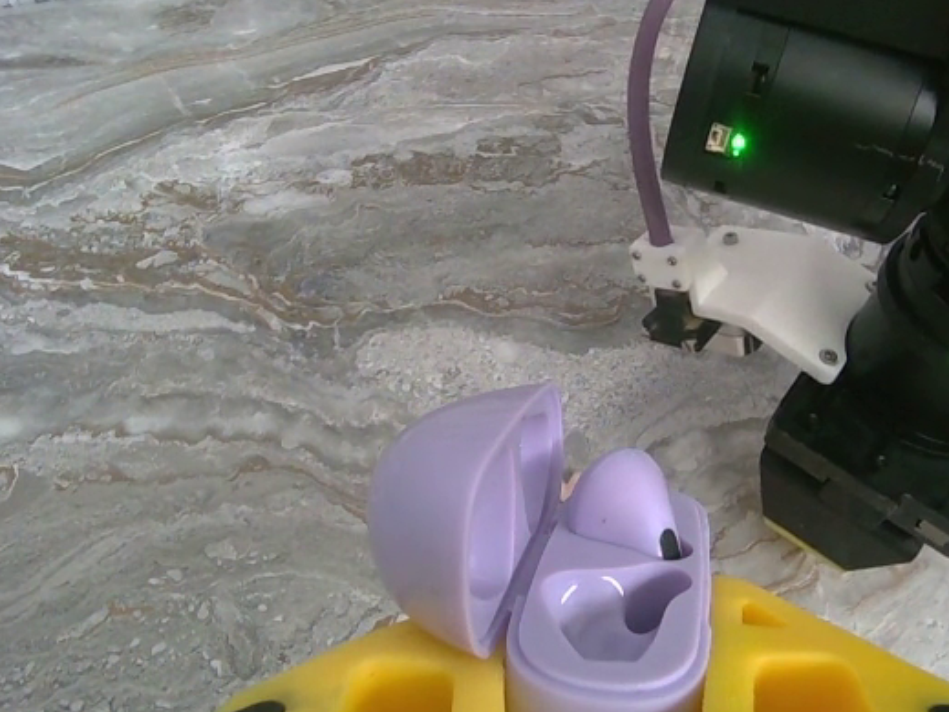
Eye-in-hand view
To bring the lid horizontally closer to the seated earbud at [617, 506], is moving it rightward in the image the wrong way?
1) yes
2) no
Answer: 2)
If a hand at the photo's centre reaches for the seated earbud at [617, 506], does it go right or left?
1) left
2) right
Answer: 2)
